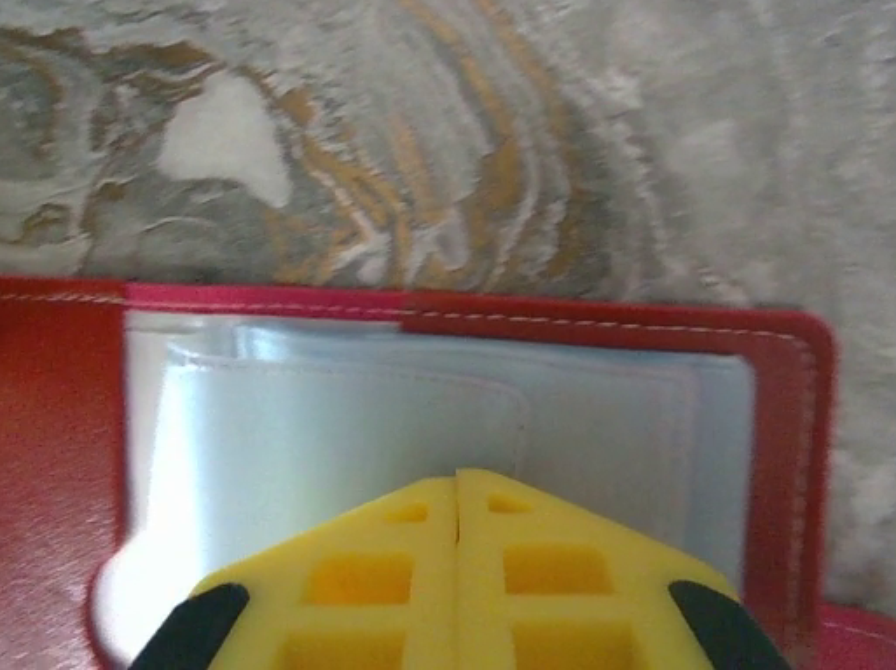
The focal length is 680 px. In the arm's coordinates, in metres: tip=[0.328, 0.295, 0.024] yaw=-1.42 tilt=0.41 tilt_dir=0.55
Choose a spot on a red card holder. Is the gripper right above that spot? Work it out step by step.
Red card holder: pixel (6, 485)
Spot straight below the gripper: (464, 488)
Error right in the picture ≈ -0.076 m
Error up in the picture ≈ -0.003 m
Picture right, in the arm's axes = (cos(yaw), sin(yaw)) = (cos(-1.42), sin(-1.42)) = (0.150, -0.989)
Picture up, in the arm's axes = (-sin(yaw), cos(yaw)) = (0.989, 0.150)
Move = error right · picture right + error up · picture up = -0.076 · (0.150, -0.989) + (-0.003) · (0.989, 0.150) = (-0.014, 0.075) m
Target = tip + move = (0.328, 0.295) + (-0.014, 0.075) = (0.314, 0.370) m
Length of the move = √((-0.014)² + 0.075²) = 0.076 m
Lined up (within 0.02 m)? 0.076 ≥ 0.02, so no
